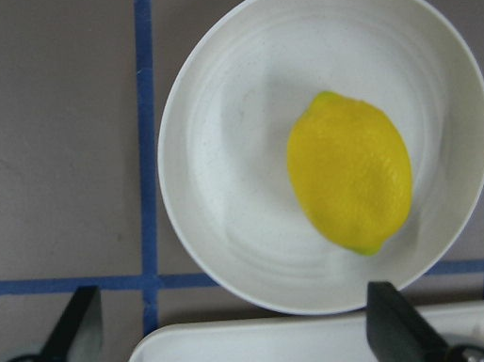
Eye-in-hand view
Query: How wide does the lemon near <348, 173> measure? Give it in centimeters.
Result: 7.4 centimeters
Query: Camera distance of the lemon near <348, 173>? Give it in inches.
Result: 8.6 inches
